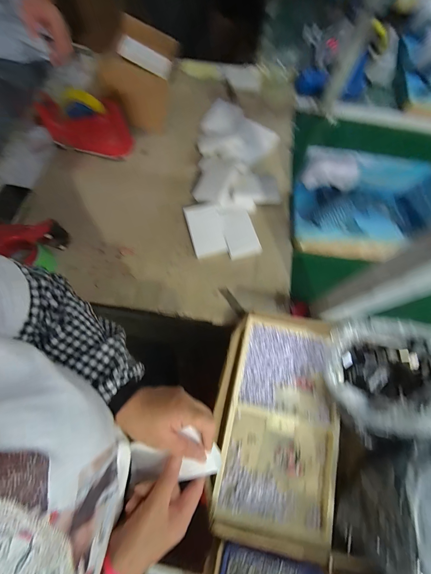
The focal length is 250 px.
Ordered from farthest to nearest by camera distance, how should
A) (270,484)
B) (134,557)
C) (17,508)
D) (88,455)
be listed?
(270,484) > (134,557) > (88,455) > (17,508)

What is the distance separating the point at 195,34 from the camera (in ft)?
3.56

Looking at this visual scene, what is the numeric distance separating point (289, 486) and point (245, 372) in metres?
0.20

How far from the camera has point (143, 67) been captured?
64.0 centimetres

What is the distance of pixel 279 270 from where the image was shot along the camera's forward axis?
0.56 metres

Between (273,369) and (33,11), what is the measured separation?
1.03 metres

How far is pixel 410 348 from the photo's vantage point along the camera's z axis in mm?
440

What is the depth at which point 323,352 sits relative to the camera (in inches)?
18.33

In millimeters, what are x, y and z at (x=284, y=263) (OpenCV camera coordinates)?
(161, -55, 560)

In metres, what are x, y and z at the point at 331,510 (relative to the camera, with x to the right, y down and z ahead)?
(0.188, 0.357, 0.395)

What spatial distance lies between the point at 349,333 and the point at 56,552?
1.483 feet

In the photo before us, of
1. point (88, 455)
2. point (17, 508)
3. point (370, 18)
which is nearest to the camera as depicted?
point (17, 508)

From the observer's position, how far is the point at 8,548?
158 mm

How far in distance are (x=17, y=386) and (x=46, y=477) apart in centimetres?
6.8

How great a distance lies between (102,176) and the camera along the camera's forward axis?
642 mm

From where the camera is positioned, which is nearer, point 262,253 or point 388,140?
point 262,253

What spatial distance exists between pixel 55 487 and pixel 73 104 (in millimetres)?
713

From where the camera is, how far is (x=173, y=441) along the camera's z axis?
28.7cm

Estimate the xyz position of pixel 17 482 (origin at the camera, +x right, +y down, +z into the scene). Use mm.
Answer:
(-127, 126, 165)

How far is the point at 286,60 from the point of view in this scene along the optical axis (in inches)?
32.98

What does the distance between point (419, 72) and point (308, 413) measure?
99.1 centimetres

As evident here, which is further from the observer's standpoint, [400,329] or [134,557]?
[400,329]

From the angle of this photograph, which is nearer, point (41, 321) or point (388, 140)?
point (41, 321)
